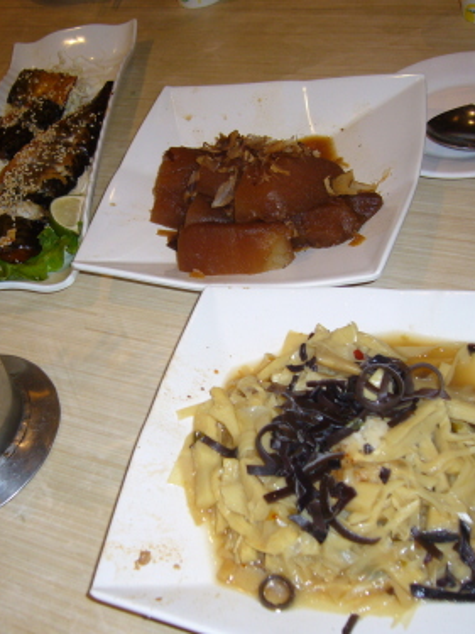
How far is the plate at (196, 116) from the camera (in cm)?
65.2
